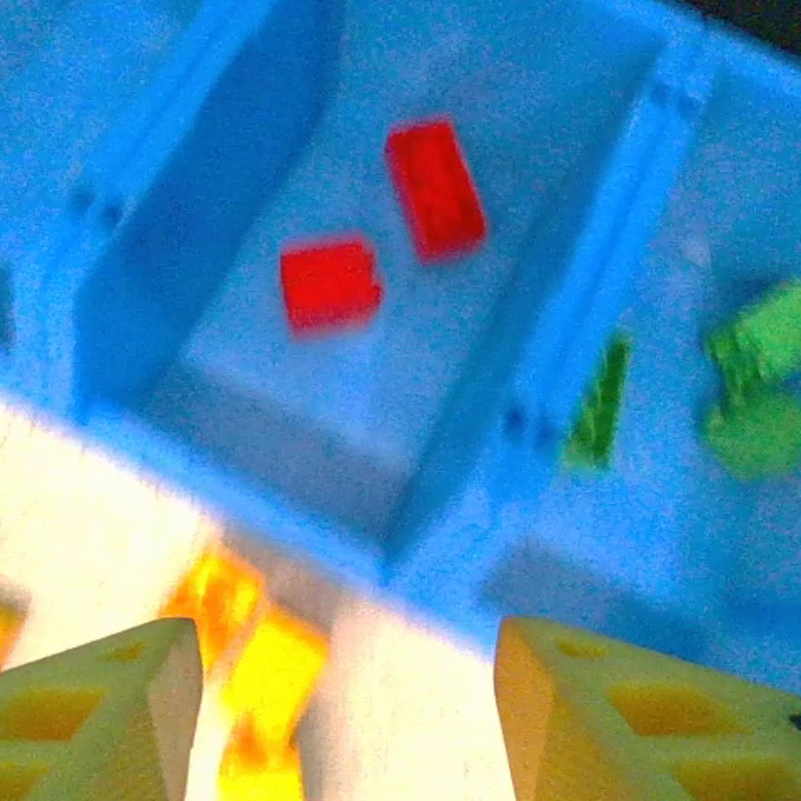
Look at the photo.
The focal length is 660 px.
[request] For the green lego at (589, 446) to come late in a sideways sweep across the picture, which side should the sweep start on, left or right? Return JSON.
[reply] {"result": "left"}
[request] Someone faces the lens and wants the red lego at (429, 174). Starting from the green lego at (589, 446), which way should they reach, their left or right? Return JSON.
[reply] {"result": "right"}
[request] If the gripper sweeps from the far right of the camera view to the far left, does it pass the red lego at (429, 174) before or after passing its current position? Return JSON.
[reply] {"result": "before"}
